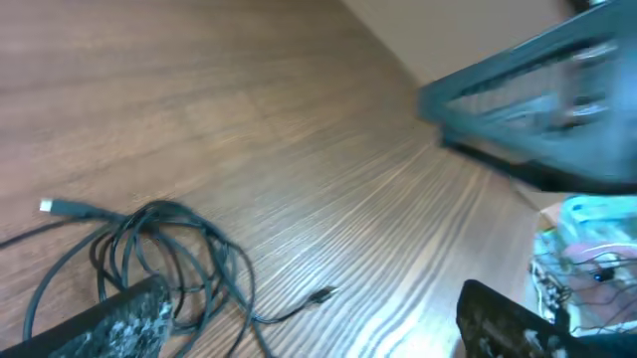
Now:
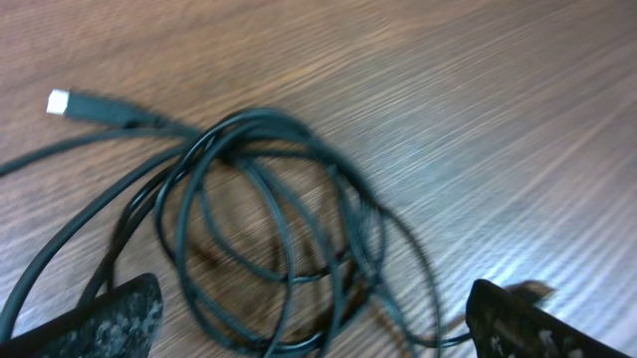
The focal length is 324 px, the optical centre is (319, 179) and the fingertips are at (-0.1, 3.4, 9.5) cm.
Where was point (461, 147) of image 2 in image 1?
[280, 218]
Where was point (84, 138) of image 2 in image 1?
[57, 223]
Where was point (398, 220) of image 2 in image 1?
[244, 258]
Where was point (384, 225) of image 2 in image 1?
[236, 261]
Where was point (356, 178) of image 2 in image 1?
[220, 236]
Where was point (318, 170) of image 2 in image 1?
[196, 233]
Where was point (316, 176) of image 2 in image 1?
[196, 236]
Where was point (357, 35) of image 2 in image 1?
[219, 162]
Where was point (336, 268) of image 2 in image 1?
[209, 285]
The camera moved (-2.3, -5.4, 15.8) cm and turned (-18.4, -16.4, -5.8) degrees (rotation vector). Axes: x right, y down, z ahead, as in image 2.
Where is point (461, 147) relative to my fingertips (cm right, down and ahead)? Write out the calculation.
In image 1: (280, 218)
Lens distortion: small
Corrected for the turn = (280, 218) rotated by (18.4, 16.4, 5.8) degrees = (376, 113)
Disparity in x = 376 − 461 = -85 px
Pixels from centre = 376 − 319 = 57 px
Depth = (focal length × move right − pixels from centre × move ahead) ÷ disparity = (324 × (-2.3) − 57 × 15.8) ÷ (-85) = (-745.2 − 900.6) ÷ (-85) = -1645.8 ÷ (-85) = 19.4 cm
Right of the camera = (x − centre x) × depth ÷ focal length = (461 − 319) × 19.4 ÷ 324 = 8.5 cm
Down from the camera = (y − centre y) × depth ÷ focal length = (147 − 179) × 19.4 ÷ 324 = -1.9 cm
Offset = (right, down, depth) − fingertips = (8.5, -1.9, 19.4) − (-0.1, 3.4, 9.5) = (8.6, -5.3, 9.9) cm
Between the fingers? no
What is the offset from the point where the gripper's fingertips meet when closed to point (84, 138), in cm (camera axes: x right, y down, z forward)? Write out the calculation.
In image 1: (57, 223)
Lens distortion: small
Corrected for the turn = (57, 223) rotated by (18.4, 16.4, 5.8) degrees = (184, 100)
Disparity in x = 184 − 84 = 100 px
Pixels from centre = 184 − 319 = -135 px
Depth = (focal length × move right − pixels from centre × move ahead) ÷ disparity = (324 × (-2.3) − (-135) × 15.8) ÷ 100 = (-745.2 − (-2133)) ÷ 100 = 1387.8 ÷ 100 = 13.9 cm
Right of the camera ≈ -10.3 cm
Down from the camera ≈ -1.8 cm
Offset = (right, down, depth) − fingertips = (-10.3, -1.8, 13.9) − (-0.1, 3.4, 9.5) = (-10.2, -5.2, 4.4) cm
Between the fingers? no
